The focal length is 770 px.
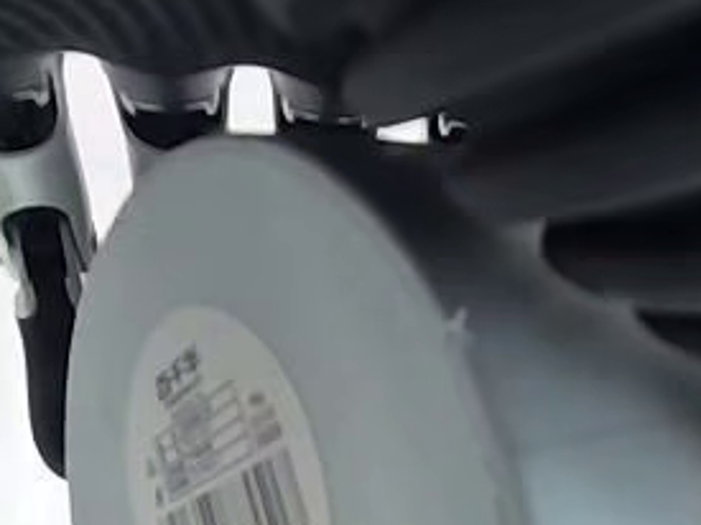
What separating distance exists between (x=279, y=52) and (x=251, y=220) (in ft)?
0.062

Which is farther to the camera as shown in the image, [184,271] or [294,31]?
[184,271]

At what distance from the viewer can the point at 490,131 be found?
62 millimetres

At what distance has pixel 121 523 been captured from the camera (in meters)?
0.116

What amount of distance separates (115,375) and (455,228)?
0.067 meters

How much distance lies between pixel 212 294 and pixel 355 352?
0.084 ft

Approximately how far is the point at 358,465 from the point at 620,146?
0.126 ft

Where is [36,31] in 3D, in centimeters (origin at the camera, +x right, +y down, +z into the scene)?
(-3.6, -2.6, 9.4)

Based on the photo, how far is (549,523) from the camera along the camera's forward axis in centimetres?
5.7

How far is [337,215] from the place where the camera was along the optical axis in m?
0.073

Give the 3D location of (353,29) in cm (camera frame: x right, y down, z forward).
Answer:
(0.0, -1.8, 6.3)

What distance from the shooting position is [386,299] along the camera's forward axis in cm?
6.9

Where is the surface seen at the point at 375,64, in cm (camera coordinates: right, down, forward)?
(0.2, -1.5, 6.4)

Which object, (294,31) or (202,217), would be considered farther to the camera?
(202,217)

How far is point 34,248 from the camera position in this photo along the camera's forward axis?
0.463ft

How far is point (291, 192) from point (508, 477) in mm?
36

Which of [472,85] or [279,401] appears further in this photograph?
[279,401]

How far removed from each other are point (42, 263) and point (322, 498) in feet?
0.282

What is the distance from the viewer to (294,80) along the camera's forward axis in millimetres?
99

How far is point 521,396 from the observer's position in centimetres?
6.1

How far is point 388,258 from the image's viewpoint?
2.69 inches
